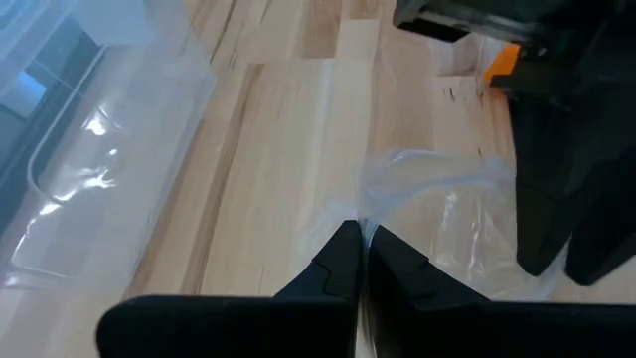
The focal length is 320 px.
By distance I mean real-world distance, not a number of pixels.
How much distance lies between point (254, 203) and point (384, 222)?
100mm

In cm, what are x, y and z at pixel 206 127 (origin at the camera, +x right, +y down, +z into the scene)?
(-10.5, -5.0, 29.4)

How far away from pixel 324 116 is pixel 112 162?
0.198m

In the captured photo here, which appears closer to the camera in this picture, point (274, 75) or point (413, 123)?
point (413, 123)

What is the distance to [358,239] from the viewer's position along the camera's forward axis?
0.291 feet

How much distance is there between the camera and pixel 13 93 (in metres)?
0.328

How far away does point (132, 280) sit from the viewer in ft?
0.779

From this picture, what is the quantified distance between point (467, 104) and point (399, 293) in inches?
9.37

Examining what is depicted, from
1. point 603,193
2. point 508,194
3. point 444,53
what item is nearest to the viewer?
point 603,193

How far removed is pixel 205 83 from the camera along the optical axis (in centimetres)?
32.0

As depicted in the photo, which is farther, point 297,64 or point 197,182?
point 297,64

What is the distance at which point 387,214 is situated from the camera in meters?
0.230

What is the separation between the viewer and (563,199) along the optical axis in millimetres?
113

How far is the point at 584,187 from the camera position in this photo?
4.36 inches

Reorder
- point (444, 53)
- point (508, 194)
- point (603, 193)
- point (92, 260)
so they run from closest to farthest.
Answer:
point (603, 193), point (508, 194), point (92, 260), point (444, 53)

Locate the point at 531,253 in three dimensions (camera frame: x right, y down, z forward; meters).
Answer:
(0.085, 0.028, 0.128)

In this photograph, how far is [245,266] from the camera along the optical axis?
229 mm

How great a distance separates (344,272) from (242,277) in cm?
17.4

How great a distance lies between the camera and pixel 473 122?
251 mm

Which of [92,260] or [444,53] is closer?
[92,260]

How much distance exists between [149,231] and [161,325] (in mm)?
250

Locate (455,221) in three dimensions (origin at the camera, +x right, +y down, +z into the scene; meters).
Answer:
(0.092, 0.027, 0.220)

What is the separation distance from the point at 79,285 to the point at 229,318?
27.8 centimetres
